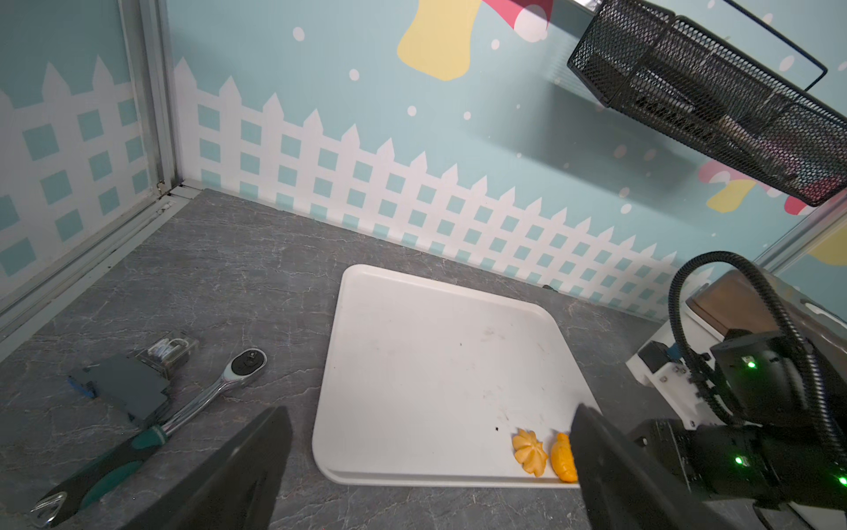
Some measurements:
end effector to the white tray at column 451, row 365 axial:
0.225 m
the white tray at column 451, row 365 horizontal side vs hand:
right
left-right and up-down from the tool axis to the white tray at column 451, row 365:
0.032 m right, then 0.207 m down
